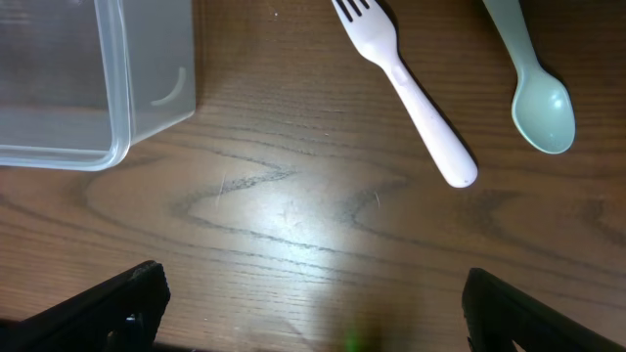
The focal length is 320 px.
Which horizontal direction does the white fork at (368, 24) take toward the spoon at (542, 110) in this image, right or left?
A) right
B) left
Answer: A)
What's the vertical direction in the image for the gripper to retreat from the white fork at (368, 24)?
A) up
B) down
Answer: B)
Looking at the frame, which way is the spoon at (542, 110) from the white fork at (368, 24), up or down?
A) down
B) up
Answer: A)
